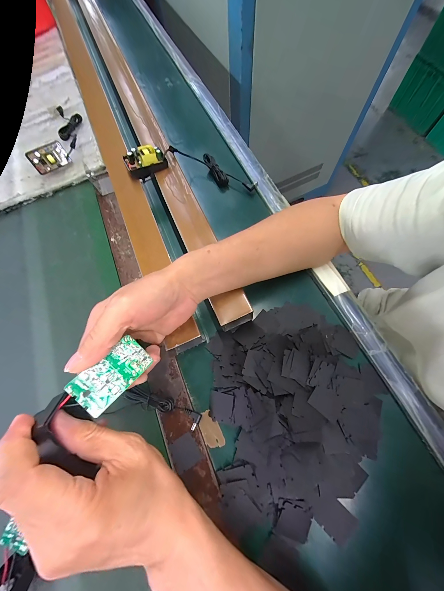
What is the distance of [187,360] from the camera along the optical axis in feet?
1.052

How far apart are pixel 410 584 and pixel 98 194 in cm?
72.6

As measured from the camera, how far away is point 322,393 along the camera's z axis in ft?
0.886

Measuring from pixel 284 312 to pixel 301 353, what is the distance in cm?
6.7

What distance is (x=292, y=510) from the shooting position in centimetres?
24.2

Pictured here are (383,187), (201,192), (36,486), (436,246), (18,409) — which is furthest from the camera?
(201,192)

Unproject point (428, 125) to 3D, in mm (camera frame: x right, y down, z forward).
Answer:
(1502, -1237, 1534)

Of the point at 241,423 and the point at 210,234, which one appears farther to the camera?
the point at 210,234

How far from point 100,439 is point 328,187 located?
161.7cm

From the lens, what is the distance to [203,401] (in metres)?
0.298

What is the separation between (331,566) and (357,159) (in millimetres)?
2055

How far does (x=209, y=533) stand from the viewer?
174mm

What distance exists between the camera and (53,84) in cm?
59.8

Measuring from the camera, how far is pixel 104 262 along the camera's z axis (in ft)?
1.276

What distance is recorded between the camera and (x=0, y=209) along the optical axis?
0.455 m

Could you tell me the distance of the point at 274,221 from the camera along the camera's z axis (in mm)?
274

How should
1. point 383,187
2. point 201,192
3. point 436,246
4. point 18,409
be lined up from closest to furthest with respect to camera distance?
1. point 436,246
2. point 383,187
3. point 18,409
4. point 201,192

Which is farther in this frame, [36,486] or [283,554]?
[283,554]

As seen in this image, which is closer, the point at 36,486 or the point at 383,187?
the point at 36,486

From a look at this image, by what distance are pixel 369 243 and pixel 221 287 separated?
0.662 ft

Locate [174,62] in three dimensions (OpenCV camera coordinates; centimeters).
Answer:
(-13.3, -65.8, 59.6)

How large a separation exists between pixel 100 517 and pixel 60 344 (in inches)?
11.87

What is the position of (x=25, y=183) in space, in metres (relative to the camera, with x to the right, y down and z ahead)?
(-0.429, -0.245, 0.462)
